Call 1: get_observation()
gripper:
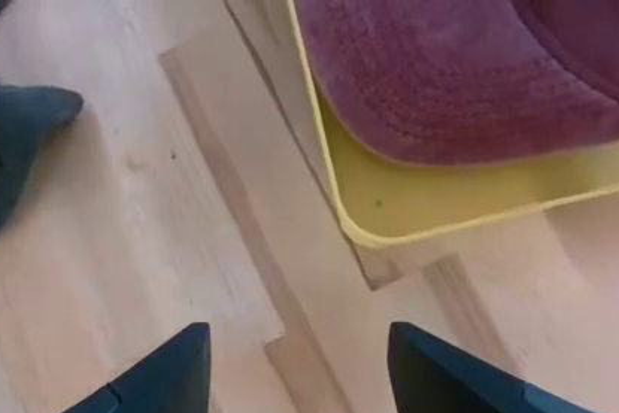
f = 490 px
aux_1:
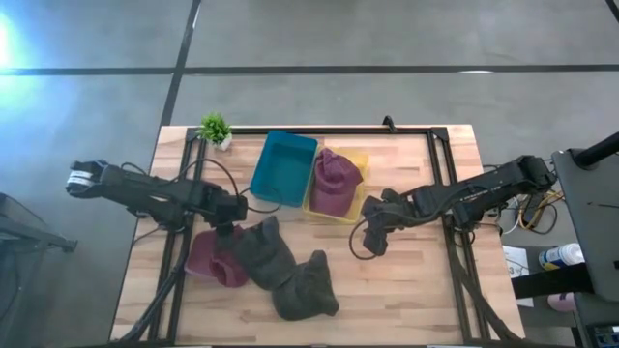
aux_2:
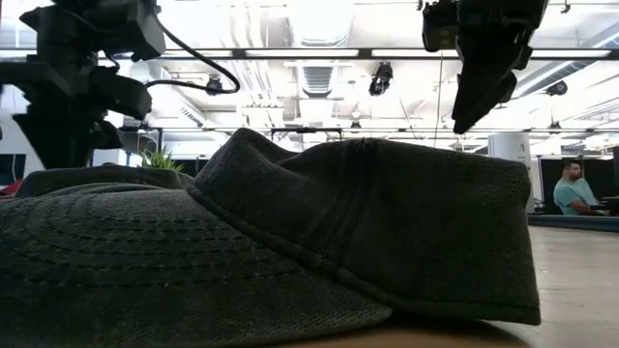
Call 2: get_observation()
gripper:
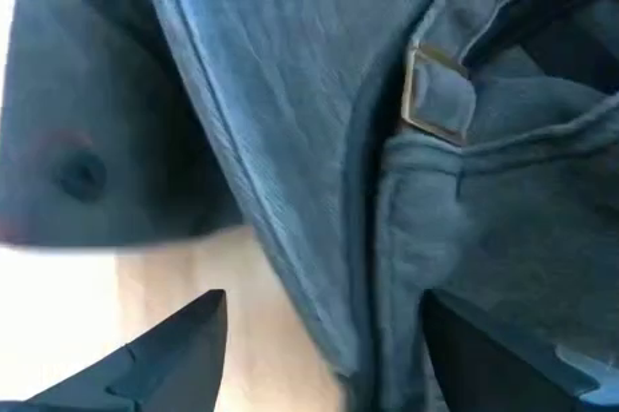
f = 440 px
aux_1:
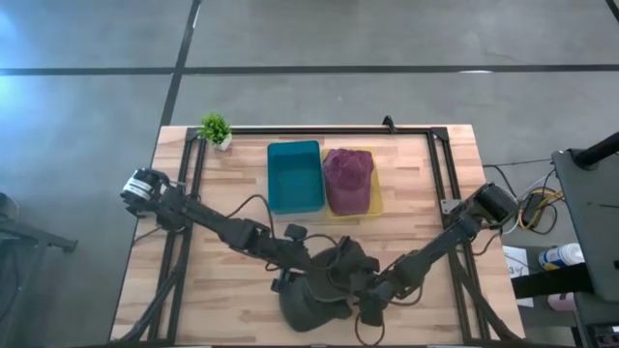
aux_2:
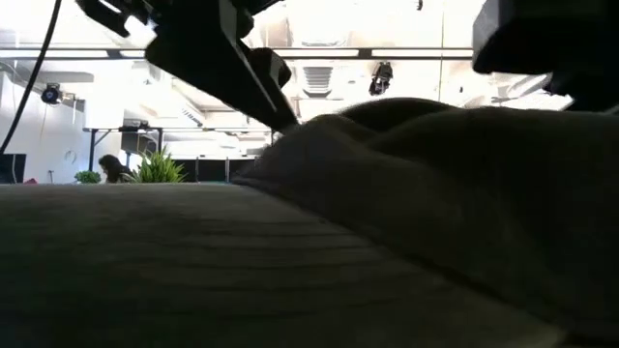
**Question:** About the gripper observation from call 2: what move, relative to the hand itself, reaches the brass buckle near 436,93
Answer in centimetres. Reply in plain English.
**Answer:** That's 2.4 centimeters to the right, 5.3 centimeters up and 1.4 centimeters forward.

